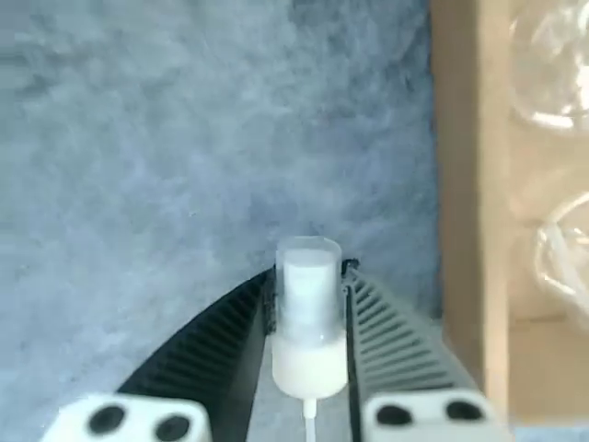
### Report the point-to-point distance between the cardboard box at (456, 184) and the surface at (167, 246). Use mm. Tell me briefly.
Straight-line distance, the cardboard box at (456, 184) to the surface at (167, 246): 87 millimetres.

### The cardboard box at (456, 184) — depth? Use mm. Tell me briefly.
In this image, the depth of the cardboard box at (456, 184) is roughly 95 millimetres.

### The surface at (236, 382) to the surface at (412, 424), how far? Use mm. Tell me briefly.
The estimated distance from the surface at (412, 424) to the surface at (236, 382) is 39 millimetres.

### From where this photo was taken, how far away is the surface at (236, 382)? Use mm. Tell me briefly.
The distance from the camera to the surface at (236, 382) is 93 millimetres.

### What's the depth of the surface at (321, 402) in this frame? Use mm. Tell me briefly.
The surface at (321, 402) sits 158 millimetres from the camera.

### What depth does the camera see the surface at (412, 424) at? Use mm. Tell me briefly.
The surface at (412, 424) has a depth from the camera of 72 millimetres.

### Q: distance between the surface at (455, 305) and the surface at (19, 76)? Use mm. Tell me briefly.
The distance separating the surface at (455, 305) and the surface at (19, 76) is roughly 133 millimetres.

